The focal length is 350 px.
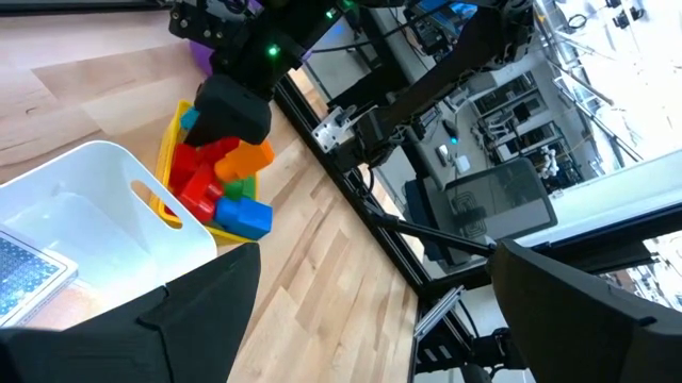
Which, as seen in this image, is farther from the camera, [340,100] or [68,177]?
[340,100]

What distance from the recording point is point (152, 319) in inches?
2.40

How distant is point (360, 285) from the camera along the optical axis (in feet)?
2.050

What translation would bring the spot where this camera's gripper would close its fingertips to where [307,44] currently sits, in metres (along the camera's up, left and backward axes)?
(0.158, 0.044, -0.208)

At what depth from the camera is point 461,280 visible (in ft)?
2.424

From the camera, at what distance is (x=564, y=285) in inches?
2.91

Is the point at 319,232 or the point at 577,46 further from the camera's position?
the point at 577,46

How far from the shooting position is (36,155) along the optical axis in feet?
0.991

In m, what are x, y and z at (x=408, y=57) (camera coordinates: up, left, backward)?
(0.432, -0.204, -1.086)

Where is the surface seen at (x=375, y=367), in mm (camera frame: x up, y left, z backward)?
(-283, -52, -561)

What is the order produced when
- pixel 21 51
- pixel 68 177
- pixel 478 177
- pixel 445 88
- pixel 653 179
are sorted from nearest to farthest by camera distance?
pixel 68 177 < pixel 21 51 < pixel 445 88 < pixel 478 177 < pixel 653 179

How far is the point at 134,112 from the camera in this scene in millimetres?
398

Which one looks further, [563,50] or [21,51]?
[563,50]

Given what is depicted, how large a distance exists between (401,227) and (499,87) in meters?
4.495

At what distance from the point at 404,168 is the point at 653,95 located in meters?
2.990

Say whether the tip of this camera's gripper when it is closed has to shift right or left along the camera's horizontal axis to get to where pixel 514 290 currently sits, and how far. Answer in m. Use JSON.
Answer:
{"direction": "right", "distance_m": 0.035}

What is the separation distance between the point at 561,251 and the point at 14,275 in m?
0.761

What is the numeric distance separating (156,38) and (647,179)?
4.723 meters

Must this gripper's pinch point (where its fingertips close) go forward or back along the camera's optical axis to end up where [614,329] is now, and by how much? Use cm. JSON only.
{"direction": "back", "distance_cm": 4.8}

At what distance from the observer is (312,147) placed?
676 millimetres

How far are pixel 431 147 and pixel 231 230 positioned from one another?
940mm

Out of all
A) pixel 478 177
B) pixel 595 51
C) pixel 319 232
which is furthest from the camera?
pixel 595 51

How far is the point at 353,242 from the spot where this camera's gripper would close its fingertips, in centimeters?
56.0

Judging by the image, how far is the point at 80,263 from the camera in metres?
0.291

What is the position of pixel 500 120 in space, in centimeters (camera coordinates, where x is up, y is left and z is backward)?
(97.1, -204.9, -450.2)

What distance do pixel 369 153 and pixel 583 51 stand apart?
4.613 meters

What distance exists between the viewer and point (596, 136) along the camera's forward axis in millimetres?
4003
